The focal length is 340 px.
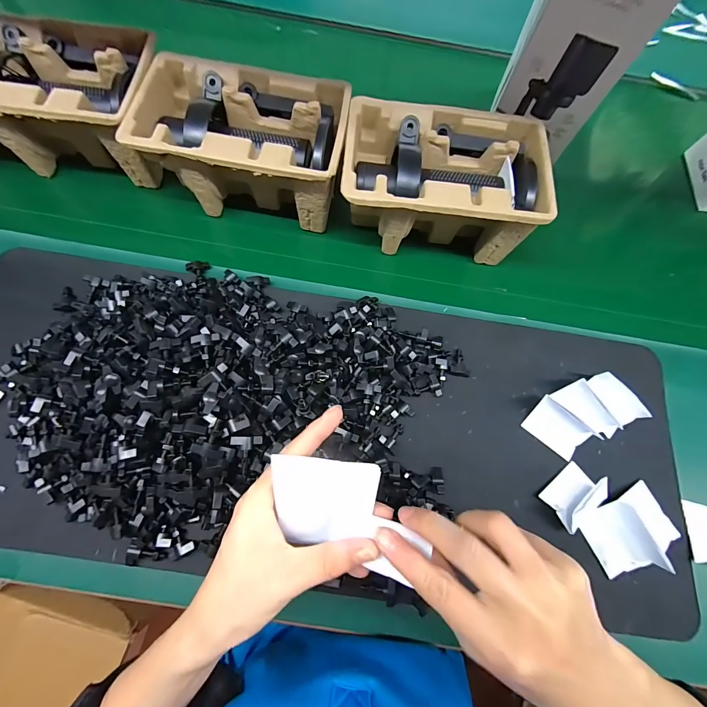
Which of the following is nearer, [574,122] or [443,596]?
[443,596]

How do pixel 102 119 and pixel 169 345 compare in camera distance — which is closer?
pixel 169 345

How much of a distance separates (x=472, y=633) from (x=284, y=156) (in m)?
0.41

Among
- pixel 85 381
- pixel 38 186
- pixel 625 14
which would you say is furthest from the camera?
pixel 38 186

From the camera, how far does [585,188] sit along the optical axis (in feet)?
4.22

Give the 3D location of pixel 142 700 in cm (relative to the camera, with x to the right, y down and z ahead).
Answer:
(-12.9, 21.2, 21.0)

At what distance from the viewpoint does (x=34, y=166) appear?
0.44m

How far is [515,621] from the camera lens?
0.543 feet

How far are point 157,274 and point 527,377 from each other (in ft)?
1.47

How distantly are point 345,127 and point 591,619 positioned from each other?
0.46m

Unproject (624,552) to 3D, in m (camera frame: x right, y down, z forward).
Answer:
(0.268, 0.196, 0.340)

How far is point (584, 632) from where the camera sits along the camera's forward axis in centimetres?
17.6

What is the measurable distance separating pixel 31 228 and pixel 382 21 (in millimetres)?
764

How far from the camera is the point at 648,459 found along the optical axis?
0.38 metres

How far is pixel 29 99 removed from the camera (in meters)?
0.35

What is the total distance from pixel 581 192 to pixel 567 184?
59mm

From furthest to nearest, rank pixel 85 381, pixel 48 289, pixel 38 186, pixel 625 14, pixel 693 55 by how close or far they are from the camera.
1. pixel 693 55
2. pixel 38 186
3. pixel 48 289
4. pixel 625 14
5. pixel 85 381

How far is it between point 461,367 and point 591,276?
21.35 inches

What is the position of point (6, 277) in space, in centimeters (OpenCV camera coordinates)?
(-40.4, -8.9, 40.1)

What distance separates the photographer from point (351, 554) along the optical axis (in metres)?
0.20

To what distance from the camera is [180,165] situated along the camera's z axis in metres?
0.38

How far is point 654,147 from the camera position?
3.546 feet

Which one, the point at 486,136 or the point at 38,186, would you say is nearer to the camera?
the point at 486,136
